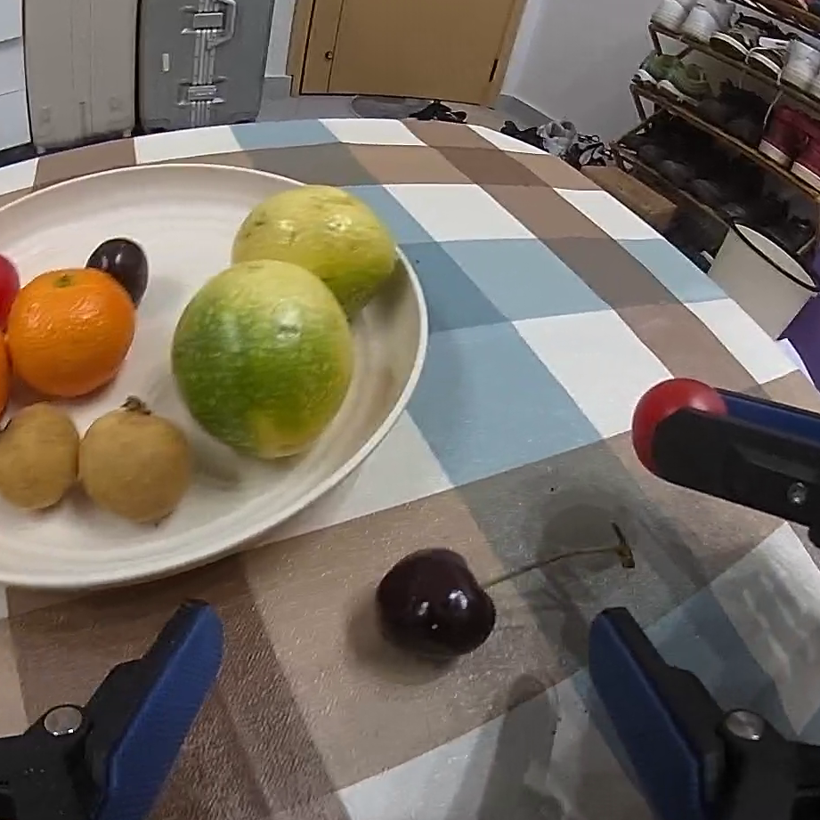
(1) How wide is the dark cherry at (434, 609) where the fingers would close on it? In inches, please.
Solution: Around 0.9 in.
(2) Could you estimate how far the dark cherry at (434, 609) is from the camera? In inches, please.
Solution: Around 4.5 in.
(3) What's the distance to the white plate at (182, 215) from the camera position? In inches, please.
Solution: Around 8.3 in.
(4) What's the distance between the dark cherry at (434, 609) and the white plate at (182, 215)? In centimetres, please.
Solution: Around 19.9 cm.
